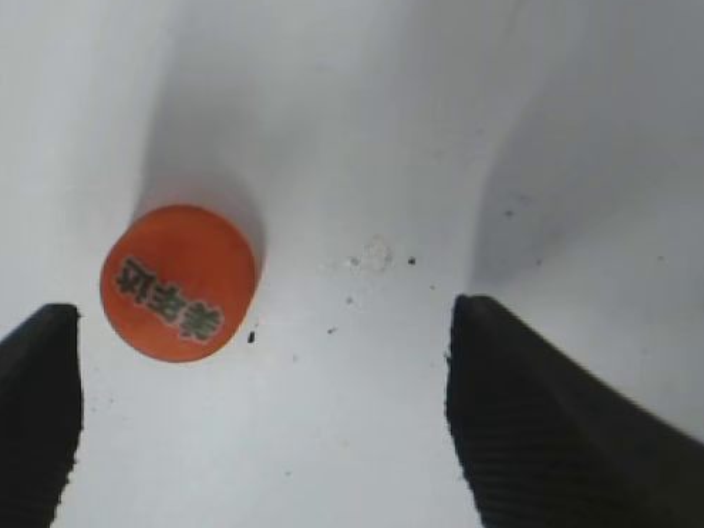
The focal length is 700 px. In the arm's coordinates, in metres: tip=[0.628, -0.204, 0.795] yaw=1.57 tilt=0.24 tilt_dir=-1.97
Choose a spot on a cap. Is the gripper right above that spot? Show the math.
Cap: at (178, 281)
Going straight down, the gripper lands at: (279, 322)
Gap right in the picture ~ -0.016 m
Gap up in the picture ~ 0.012 m
Picture right, in the arm's axes = (cos(yaw), sin(yaw)) = (cos(1.57), sin(1.57)) = (0.001, 1.000)
Picture up, in the arm's axes = (-sin(yaw), cos(yaw)) = (-1.000, 0.001)
Move = gap right * picture right + gap up * picture up = -0.016 * (0.001, 1.000) + 0.012 * (-1.000, 0.001) = (-0.012, -0.016) m
New position = tip + move = (0.628, -0.204) + (-0.012, -0.016) = (0.616, -0.220) m
Distance to move = sqrt((-0.012)**2 + (-0.016)**2) = 0.02000 m
Lined up (within 0.02 m)? 0.02000 >= 0.02, so no
